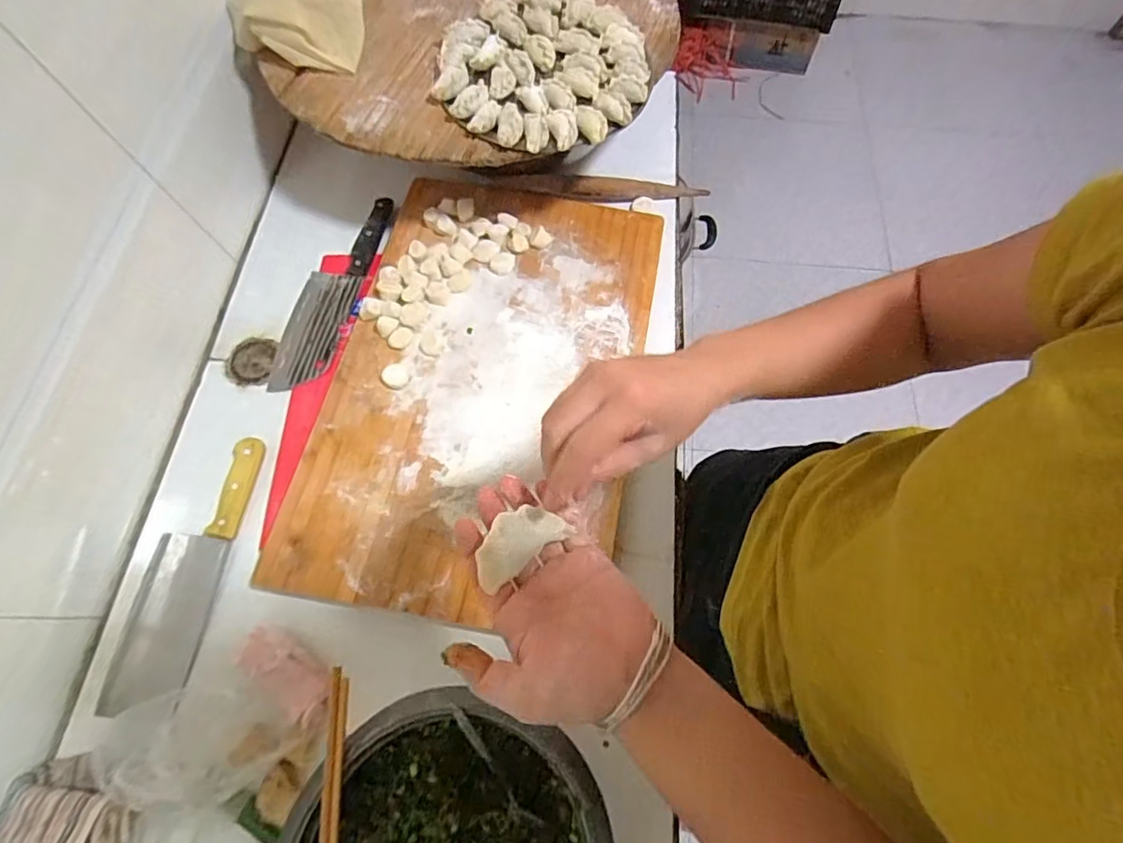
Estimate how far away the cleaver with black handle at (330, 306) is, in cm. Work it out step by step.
Endpoints: (377, 199), (288, 390)
Physical span ≈ 28.5 cm
Span in the image = √((377 − 288)² + (390 − 199)²) = 211 px
Focal length ≈ 550 px
Distance from the camera = focal length × physical span / span in the image = 550 × 28.5 / 211 = 74.3 cm
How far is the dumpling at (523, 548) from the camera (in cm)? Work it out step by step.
Endpoints: (478, 584), (565, 519)
Physical span ≈ 6.6 cm
Span in the image = √((565 − 478)² + (584 − 519)²) = 109 px
Distance from the camera = focal length × physical span / span in the image = 550 × 6.6 / 109 = 33.3 cm
